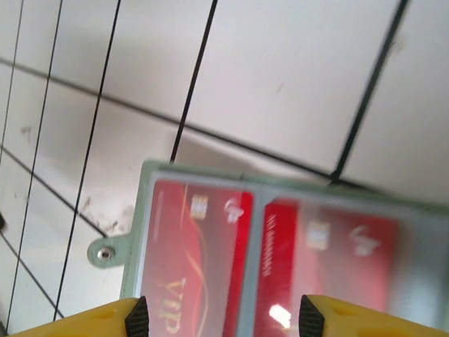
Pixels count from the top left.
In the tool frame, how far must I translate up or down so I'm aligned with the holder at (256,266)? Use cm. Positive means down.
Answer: 2.3
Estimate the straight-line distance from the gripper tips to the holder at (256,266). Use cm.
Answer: 5.8
